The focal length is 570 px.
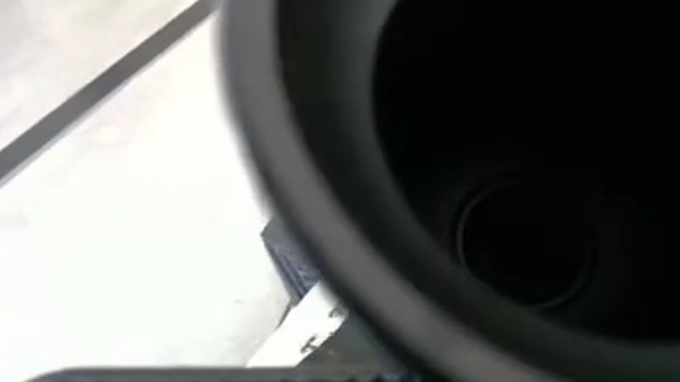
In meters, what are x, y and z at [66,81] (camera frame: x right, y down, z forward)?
(-0.729, -0.296, 1.608)

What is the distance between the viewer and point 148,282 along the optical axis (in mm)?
1285

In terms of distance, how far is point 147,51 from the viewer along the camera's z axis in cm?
163.7

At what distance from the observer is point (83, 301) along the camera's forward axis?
1.278m

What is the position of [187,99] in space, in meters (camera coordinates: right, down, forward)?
(-0.391, -0.241, 1.531)

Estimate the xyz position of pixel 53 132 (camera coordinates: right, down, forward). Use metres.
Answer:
(-0.713, -0.150, 1.519)

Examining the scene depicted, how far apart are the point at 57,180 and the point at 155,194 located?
0.807 ft

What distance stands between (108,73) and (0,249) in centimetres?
52.2

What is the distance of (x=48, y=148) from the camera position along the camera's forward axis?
1.494 m

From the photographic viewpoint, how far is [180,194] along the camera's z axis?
1387 mm

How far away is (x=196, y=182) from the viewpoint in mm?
1400

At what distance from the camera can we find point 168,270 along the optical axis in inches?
50.98

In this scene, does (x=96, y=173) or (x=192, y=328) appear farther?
(x=96, y=173)

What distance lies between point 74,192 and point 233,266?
43.9 cm

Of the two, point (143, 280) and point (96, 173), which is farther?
point (96, 173)

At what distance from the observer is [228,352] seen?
1.190 meters

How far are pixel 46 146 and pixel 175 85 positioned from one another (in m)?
0.340

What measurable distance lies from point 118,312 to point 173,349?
5.87 inches

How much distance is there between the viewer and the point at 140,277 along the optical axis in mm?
1295

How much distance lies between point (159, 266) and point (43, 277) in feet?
0.805
